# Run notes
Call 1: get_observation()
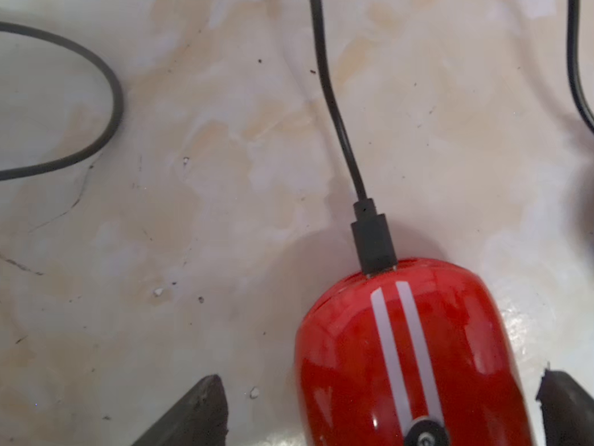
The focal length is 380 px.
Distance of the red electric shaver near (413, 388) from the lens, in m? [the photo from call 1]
I'd say 0.081 m.
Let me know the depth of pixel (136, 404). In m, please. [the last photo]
It's roughly 0.128 m from the lens.
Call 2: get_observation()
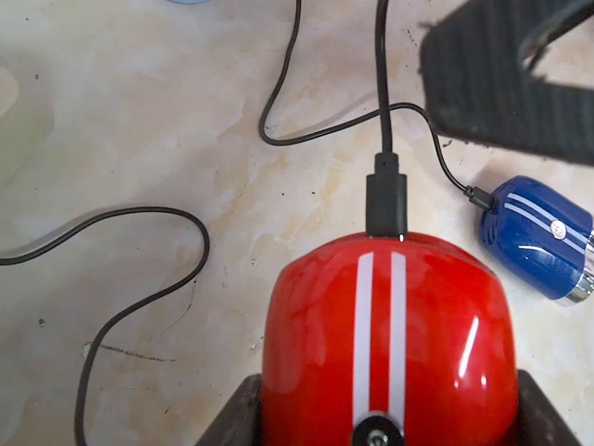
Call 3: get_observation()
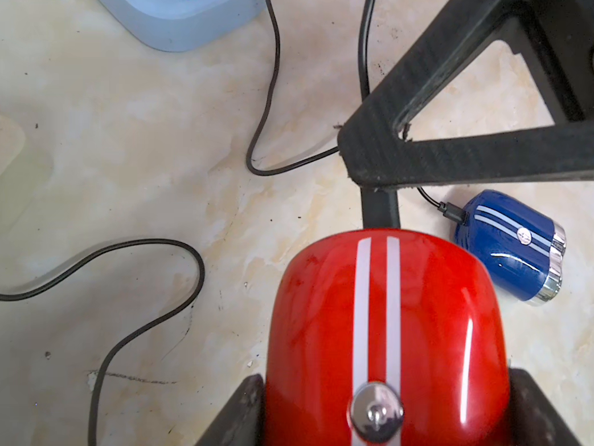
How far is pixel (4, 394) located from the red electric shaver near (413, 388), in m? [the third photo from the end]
Straight line: 0.117 m.
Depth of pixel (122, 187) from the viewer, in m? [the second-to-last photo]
Maybe 0.201 m.
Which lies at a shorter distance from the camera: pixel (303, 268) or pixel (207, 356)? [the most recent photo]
Should be pixel (303, 268).
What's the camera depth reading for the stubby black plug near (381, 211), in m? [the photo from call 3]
0.100 m.
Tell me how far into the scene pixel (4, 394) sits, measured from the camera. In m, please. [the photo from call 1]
Depth: 0.132 m.
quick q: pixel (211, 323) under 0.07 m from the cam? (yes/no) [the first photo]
no
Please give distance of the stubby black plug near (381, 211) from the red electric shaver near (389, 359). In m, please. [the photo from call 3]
Roughly 0.037 m in a straight line.
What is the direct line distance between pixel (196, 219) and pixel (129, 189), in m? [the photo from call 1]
Estimated: 0.021 m.
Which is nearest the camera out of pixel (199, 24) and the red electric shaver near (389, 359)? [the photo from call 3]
The red electric shaver near (389, 359), it seems.
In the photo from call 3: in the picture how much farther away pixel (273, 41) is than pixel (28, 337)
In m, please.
About 0.069 m further away.
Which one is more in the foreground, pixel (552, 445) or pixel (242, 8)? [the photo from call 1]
Pixel (552, 445).
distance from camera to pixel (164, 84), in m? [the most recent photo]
I'd estimate 0.243 m.
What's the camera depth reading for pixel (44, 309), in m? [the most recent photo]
About 0.201 m.
